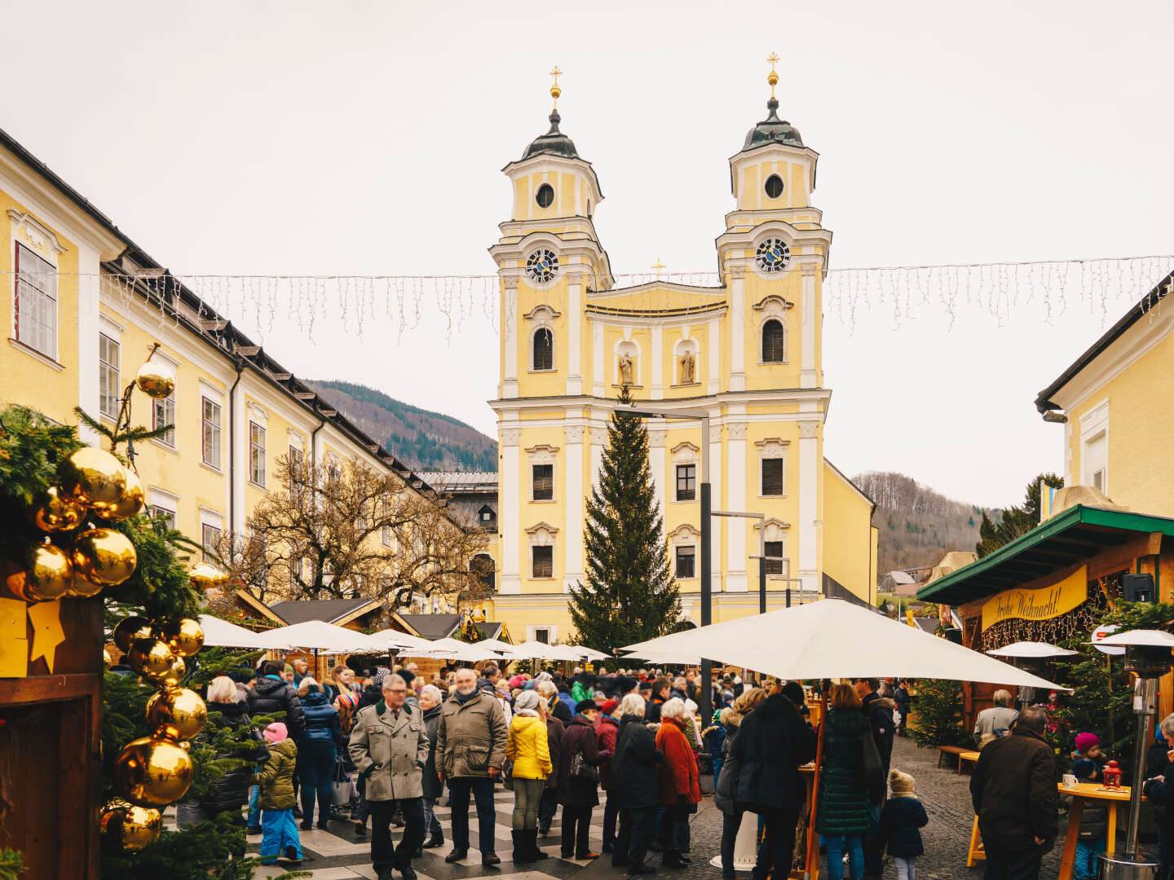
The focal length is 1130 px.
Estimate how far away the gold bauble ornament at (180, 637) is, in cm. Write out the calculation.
Edges: (162, 635), (204, 635)
Physical span ~ 16.7 cm
Apparent span = 204 - 162 = 42 px
Distance = focal length * physical span / apparent span = 1130 * 16.7 / 42 = 449.3 cm
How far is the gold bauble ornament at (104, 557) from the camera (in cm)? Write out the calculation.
Edges: (72, 557), (136, 557)
Physical span ~ 20.8 cm
Apparent span = 136 - 72 = 64 px
Distance = focal length * physical span / apparent span = 1130 * 20.8 / 64 = 367.2 cm
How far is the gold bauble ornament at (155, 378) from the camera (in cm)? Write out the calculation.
Edges: (153, 357), (153, 398)
Physical span ~ 16.8 cm
Apparent span = 398 - 357 = 41 px
Distance = focal length * physical span / apparent span = 1130 * 16.8 / 41 = 463.0 cm
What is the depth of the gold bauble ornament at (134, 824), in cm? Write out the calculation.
Edges: (99, 825), (162, 825)
Physical span ~ 23.5 cm
Apparent span = 162 - 99 = 63 px
Distance = focal length * physical span / apparent span = 1130 * 23.5 / 63 = 421.5 cm
